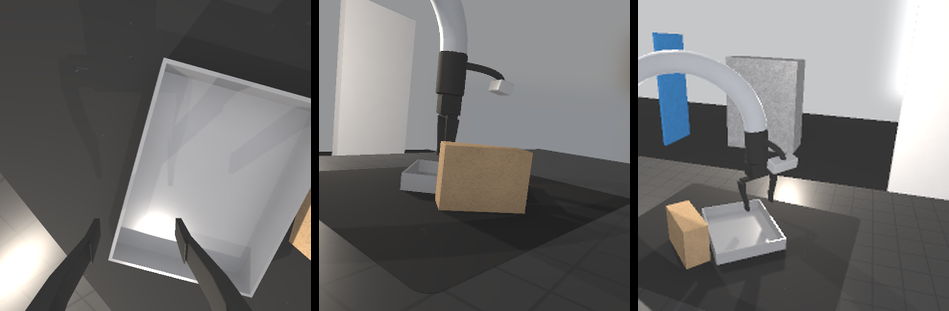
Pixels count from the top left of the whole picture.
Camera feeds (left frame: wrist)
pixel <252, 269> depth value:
20 cm
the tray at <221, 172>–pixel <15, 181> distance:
22 cm
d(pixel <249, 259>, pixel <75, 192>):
21 cm
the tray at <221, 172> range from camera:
19 cm
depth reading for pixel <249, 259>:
21 cm
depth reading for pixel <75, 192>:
19 cm
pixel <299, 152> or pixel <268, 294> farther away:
Pixel <268, 294>
